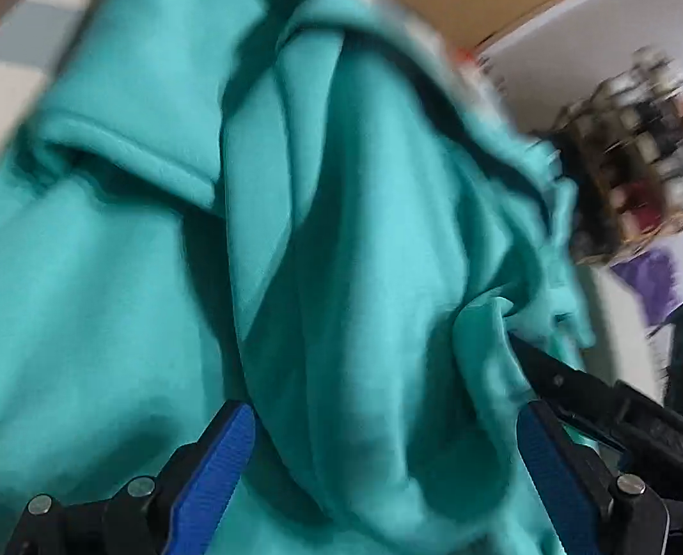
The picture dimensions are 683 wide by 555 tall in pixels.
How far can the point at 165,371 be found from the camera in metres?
0.114

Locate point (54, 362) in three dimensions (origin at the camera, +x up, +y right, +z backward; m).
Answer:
(-0.023, -0.085, -0.090)

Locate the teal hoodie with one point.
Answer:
(321,283)

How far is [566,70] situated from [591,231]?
0.897 m

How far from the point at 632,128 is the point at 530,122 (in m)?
0.664

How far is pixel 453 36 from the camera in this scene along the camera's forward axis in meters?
1.770

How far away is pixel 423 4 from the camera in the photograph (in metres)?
1.584

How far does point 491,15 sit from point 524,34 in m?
0.221

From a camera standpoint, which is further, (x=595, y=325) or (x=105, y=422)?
(x=595, y=325)

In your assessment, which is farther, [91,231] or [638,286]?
[638,286]

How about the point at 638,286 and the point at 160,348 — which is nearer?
the point at 160,348

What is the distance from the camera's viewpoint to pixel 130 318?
10.9 cm

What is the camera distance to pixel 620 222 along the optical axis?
3.596 feet

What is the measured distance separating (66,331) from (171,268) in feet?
0.141

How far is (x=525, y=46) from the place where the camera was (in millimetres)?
1668

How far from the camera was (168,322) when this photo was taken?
0.120m

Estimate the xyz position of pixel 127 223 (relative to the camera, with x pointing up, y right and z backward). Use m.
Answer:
(0.020, -0.074, -0.121)

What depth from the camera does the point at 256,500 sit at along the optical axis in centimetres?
11.3
